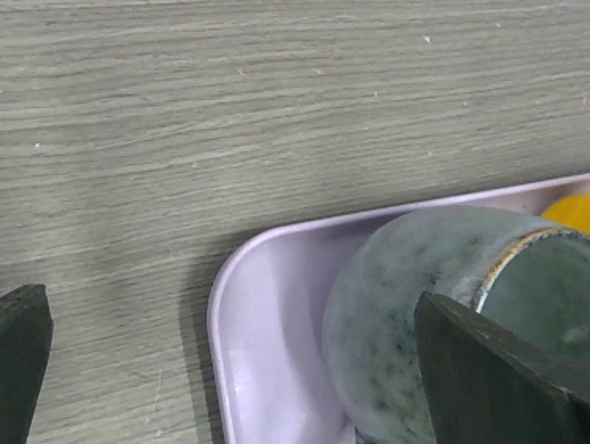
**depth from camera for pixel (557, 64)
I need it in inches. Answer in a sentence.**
Along the camera's viewing axis, pixel (557, 64) is 13.0 in out.

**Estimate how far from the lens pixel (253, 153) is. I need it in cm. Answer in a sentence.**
The z-distance from the camera to pixel (253, 153) is 25.0 cm.

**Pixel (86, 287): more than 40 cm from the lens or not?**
no

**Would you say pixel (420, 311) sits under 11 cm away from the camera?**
no

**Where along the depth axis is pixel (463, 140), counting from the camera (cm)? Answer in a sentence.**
Pixel (463, 140) appears at a camera distance of 29.9 cm.

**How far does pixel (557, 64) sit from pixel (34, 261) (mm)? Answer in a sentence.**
The distance from pixel (34, 261) to pixel (557, 64) is 271 mm.

